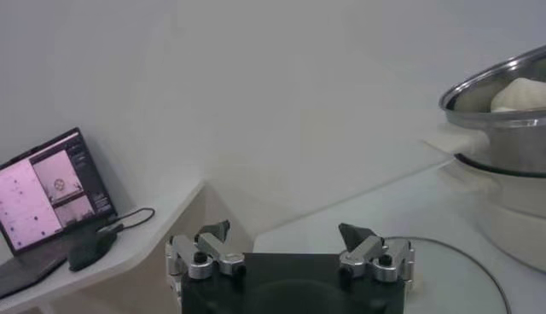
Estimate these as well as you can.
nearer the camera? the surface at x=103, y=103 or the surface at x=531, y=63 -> The surface at x=531, y=63
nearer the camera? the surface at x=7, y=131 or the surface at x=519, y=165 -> The surface at x=519, y=165
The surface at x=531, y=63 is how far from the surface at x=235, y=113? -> 55.7 cm
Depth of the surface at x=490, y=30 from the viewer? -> 58.6 cm
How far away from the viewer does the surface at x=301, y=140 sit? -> 69.5 cm
